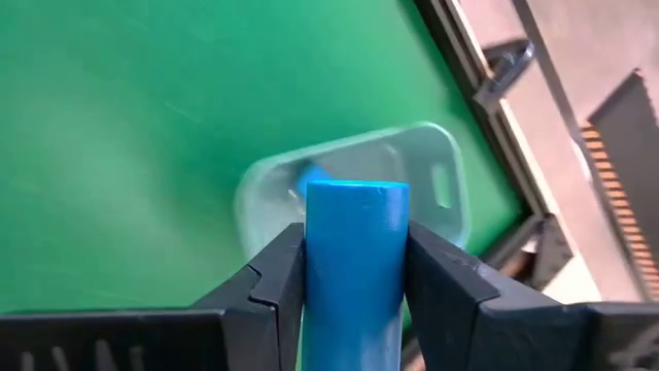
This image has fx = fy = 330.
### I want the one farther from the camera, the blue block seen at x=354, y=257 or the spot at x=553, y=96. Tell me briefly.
The spot at x=553, y=96 is deeper.

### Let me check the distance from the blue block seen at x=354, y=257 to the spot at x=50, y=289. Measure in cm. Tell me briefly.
roughly 23.3 centimeters

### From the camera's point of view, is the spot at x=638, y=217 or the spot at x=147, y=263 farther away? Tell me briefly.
That's the spot at x=638, y=217.

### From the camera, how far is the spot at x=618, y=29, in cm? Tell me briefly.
It's 171.2 centimeters away.

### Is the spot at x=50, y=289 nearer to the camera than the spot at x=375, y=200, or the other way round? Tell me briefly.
The spot at x=375, y=200 is closer to the camera.

